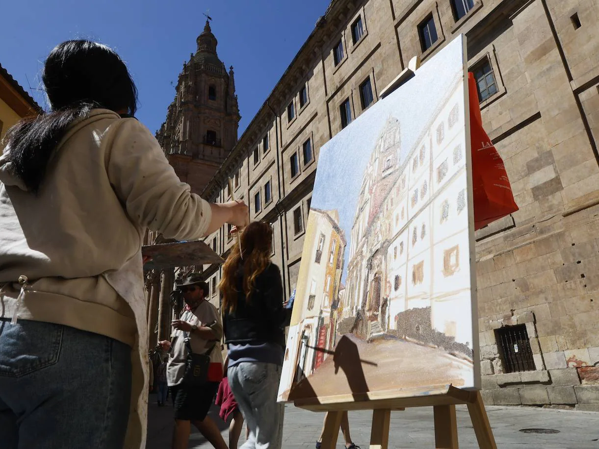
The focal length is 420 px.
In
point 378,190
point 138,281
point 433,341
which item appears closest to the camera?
point 138,281

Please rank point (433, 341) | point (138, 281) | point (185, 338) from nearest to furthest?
point (138, 281) < point (433, 341) < point (185, 338)

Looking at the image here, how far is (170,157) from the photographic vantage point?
3933cm

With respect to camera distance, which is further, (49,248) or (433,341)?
(433,341)

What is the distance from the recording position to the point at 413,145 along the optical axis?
253cm

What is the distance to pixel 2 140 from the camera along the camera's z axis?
138cm

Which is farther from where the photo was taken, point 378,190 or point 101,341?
point 378,190

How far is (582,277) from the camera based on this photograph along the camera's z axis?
7.71 metres

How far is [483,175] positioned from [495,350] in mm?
7572

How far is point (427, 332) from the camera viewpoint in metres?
1.94

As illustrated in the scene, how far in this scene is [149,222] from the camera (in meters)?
1.26

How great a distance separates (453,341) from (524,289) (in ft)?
26.1

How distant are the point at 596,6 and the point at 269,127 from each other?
16938mm

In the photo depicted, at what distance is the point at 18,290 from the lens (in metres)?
1.05

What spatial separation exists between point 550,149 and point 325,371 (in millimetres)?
8469

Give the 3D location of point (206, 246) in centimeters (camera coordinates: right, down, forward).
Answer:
(-62, 15, 285)

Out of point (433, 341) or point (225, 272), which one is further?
point (225, 272)

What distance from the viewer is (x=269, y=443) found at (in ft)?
7.89

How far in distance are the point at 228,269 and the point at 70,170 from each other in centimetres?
181

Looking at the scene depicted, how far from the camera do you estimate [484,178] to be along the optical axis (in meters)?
2.69

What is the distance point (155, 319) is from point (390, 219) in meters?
41.4

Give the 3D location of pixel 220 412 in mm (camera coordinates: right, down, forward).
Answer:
(-703, 1674, 3765)

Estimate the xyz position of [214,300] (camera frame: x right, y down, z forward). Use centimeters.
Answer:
(-565, 501, 2798)
